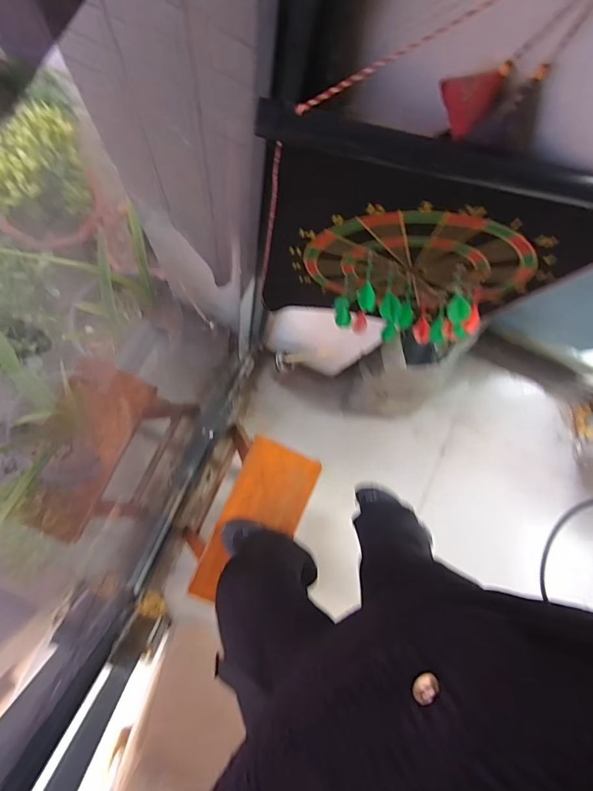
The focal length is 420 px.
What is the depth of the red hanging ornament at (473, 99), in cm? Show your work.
Edge pixels: (440, 90), (507, 76)
Actual size ~ 5.7 cm
Apparent size = sqrt((507 - 440)**2 + (90 - 76)**2) = 68 px
Depth = focal length * actual size / apparent size = 420 * 5.7 / 68 = 35.2 cm
